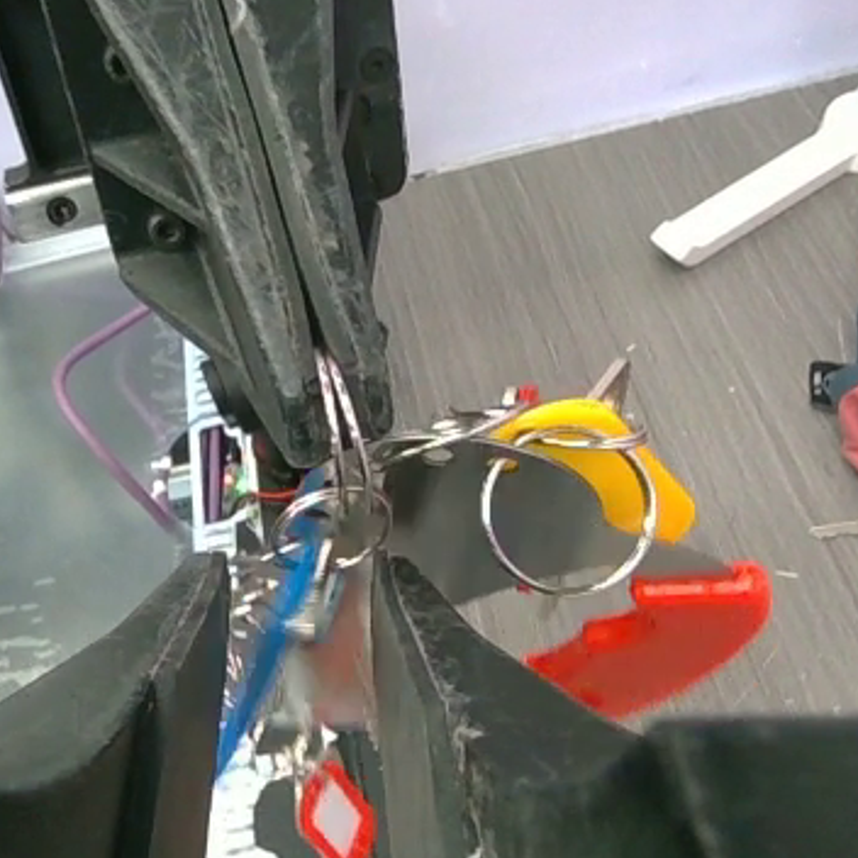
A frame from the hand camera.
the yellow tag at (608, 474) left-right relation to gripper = Right.
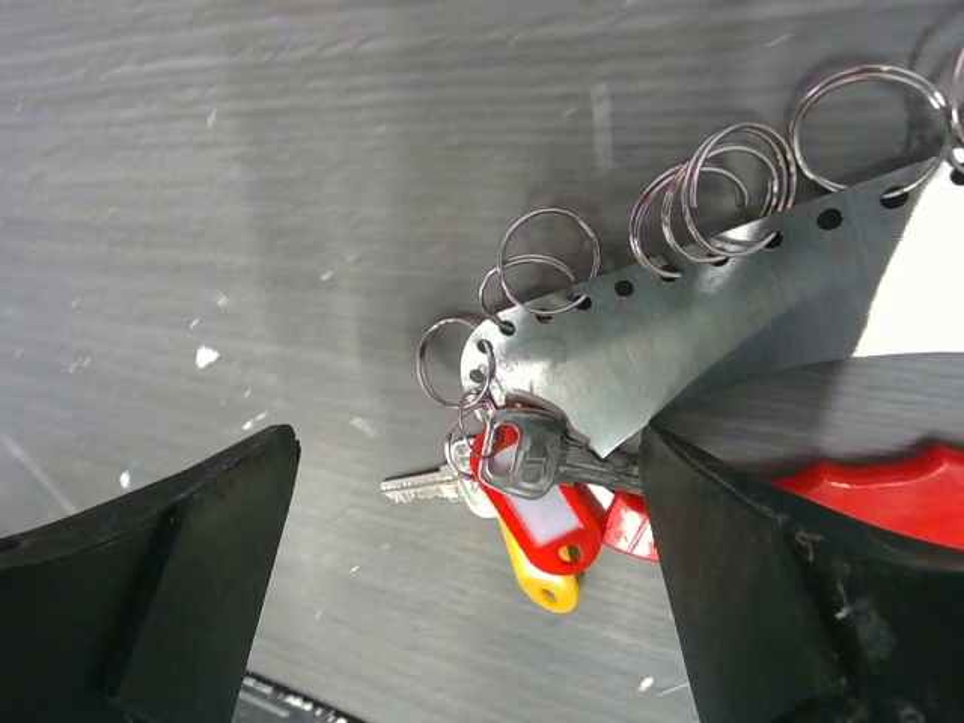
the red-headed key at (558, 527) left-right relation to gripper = Right.
